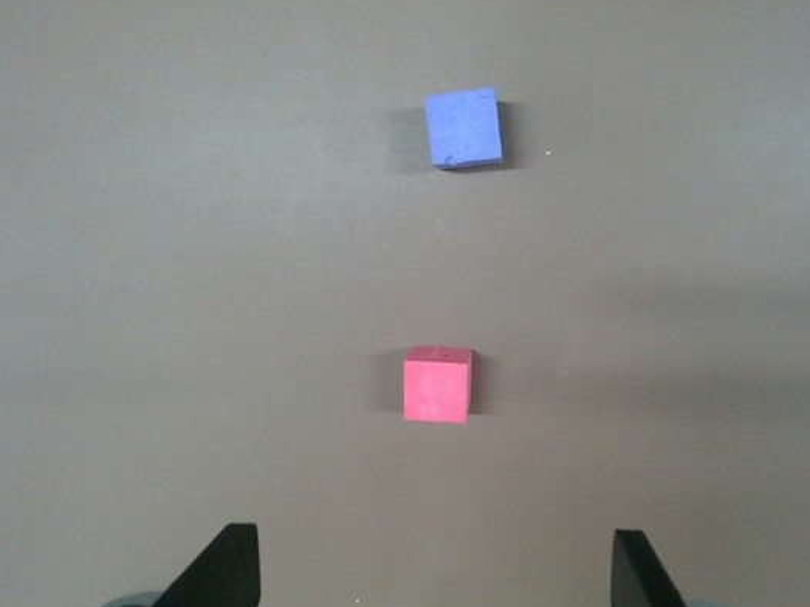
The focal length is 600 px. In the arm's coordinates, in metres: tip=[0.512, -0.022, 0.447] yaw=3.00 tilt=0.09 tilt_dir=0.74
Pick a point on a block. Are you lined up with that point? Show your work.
Block: pixel (463, 120)
Where the gripper would land: (490, 326)
Error right in the image ~ -0.017 m
Error up in the image ~ 0.189 m
Image right, in the arm's axes = (cos(yaw), sin(yaw)) = (cos(3.00), sin(3.00)) = (-0.990, 0.141)
Image up, in the arm's axes = (-sin(yaw), cos(yaw)) = (-0.141, -0.990)
Move = error right * image right + error up * image up = -0.017 * (-0.990, 0.141) + 0.189 * (-0.141, -0.990) = (-0.010, -0.190) m
Goal = tip + move = (0.512, -0.022) + (-0.010, -0.190) = (0.502, -0.212) m
Length of the move = sqrt((-0.010)**2 + (-0.190)**2) = 0.190 m
Lined up (within 0.02 m)? 0.190 >= 0.02, so no
